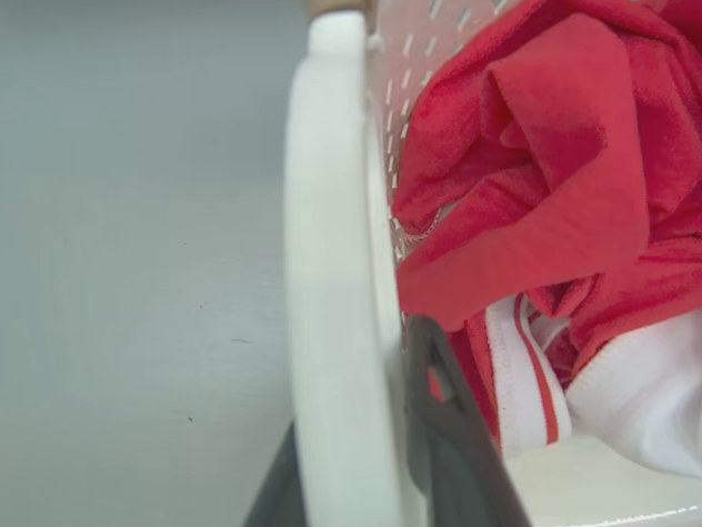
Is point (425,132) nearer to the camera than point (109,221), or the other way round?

point (425,132)

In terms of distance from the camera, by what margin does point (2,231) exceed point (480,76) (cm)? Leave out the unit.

9.0

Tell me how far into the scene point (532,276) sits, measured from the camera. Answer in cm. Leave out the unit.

14.1

